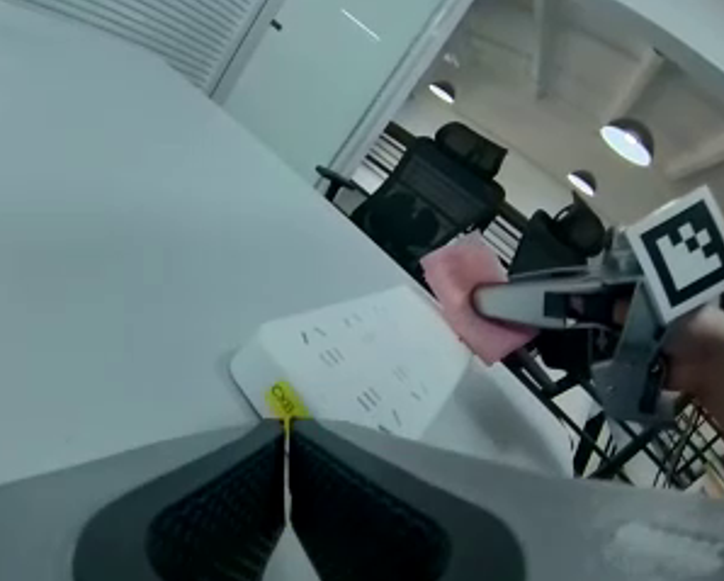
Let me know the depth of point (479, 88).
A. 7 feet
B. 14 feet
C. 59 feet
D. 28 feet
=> B
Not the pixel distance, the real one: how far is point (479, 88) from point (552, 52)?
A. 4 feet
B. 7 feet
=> A
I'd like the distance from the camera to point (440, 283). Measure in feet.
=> 1 foot.
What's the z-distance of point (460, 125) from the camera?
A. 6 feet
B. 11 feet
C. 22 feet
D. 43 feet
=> A
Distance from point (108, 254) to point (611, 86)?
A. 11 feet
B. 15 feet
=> B
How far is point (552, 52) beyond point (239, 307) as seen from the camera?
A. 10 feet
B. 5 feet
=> A
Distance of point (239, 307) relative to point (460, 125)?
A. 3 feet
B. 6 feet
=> B
